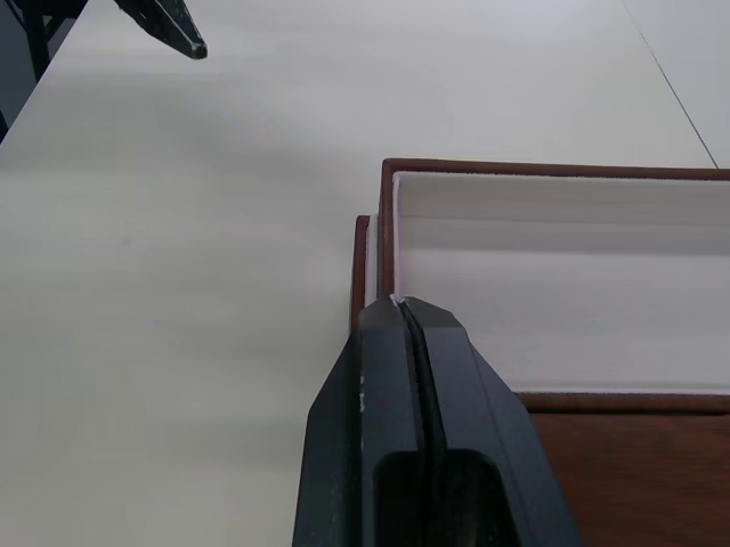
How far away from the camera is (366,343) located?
0.234 ft

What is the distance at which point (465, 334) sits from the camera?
74 mm

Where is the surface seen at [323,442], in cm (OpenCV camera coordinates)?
(-0.5, 2.3, 6.2)

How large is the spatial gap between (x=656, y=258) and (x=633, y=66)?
0.821 ft

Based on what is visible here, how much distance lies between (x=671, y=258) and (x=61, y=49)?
34.6cm

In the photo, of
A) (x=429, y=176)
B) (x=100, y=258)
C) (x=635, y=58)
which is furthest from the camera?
(x=635, y=58)

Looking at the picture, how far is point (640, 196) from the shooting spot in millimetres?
136

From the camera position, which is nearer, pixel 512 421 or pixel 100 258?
pixel 512 421

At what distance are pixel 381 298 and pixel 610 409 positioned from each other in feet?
0.177

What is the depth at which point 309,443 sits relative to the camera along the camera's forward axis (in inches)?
2.43

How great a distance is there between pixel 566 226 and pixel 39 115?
27.5cm

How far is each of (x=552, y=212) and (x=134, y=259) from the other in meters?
0.174

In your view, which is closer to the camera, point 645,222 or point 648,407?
point 648,407

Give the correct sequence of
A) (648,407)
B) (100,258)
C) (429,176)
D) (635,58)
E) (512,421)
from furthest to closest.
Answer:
(635,58) → (100,258) → (429,176) → (648,407) → (512,421)

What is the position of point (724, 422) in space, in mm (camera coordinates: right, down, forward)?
(77, 32, 94)

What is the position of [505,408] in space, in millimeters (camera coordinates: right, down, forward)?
(20, 19, 63)

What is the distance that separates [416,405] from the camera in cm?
6.3

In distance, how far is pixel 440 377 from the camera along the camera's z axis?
0.065 meters

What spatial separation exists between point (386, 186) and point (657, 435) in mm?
88

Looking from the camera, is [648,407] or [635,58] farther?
[635,58]

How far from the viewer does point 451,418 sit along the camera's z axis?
60 millimetres

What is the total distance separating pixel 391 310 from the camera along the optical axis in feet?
0.271

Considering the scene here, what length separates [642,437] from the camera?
90mm
